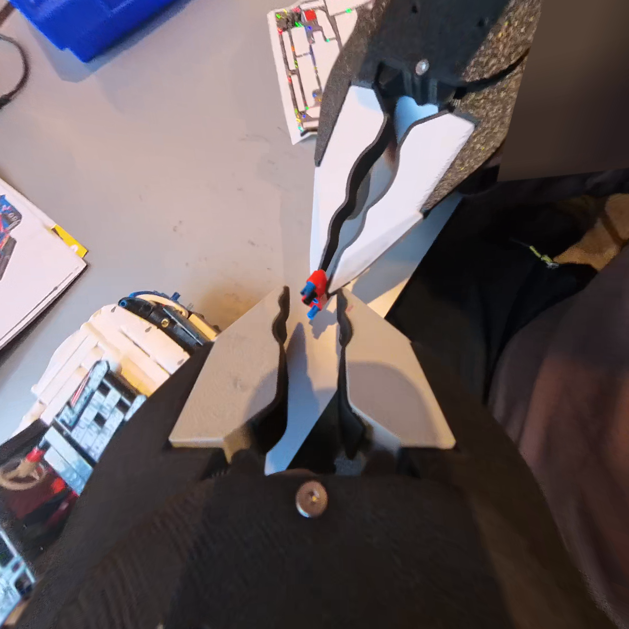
Distance from the blue bin at (85, 24) to the sticker sheet at (306, 68)? Report lengths in centimeters.
Answer: 22.8
Could you estimate how far the blue bin at (85, 24) is from the camera? Report lengths in centimeters.
Answer: 26.6
Is the sticker sheet at (306, 68) further away from the camera than the spot at pixel (447, 622)? Write 1 for yes and 0 for no.
Answer: 1
Now find how far the spot at pixel (473, 70) is from the spot at pixel (538, 378). Report lengths in centimeters.
Answer: 22.5
Assess if the spot at pixel (538, 378) is at a larger distance from the camera than the spot at pixel (406, 76). Write 1 for yes and 0 for no.
Answer: 1
Find the distance between the spot at pixel (33, 554) and the camera. Report lengths in centimeters.
Answer: 13.2
Distance, the spot at pixel (33, 554) to the spot at pixel (568, 470)? Report lengths in centimeters.
Answer: 32.8
From this vantage point, how far off is the spot at pixel (473, 70)? Report lengths in centimeters.
Answer: 11.0
